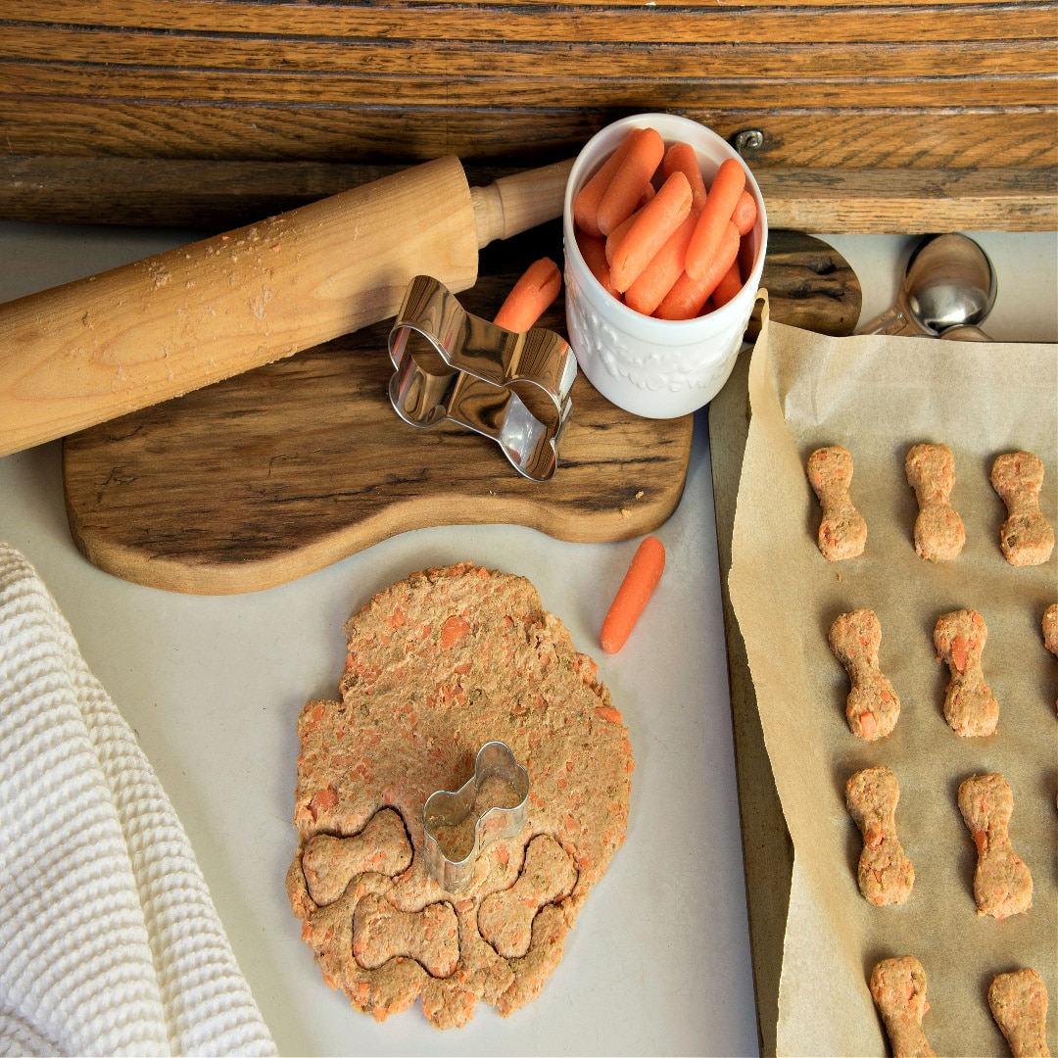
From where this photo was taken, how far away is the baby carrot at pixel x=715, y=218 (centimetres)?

About 66.6 centimetres.

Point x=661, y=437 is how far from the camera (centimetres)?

Point x=661, y=437 sits about 72.7 centimetres away.

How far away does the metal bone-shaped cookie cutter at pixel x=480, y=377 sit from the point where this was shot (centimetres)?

About 68.7 centimetres from the camera.

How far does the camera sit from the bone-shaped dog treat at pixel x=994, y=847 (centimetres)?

Around 64.7 centimetres.

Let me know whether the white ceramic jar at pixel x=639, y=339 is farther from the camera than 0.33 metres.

yes

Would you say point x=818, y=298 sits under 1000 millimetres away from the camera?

yes

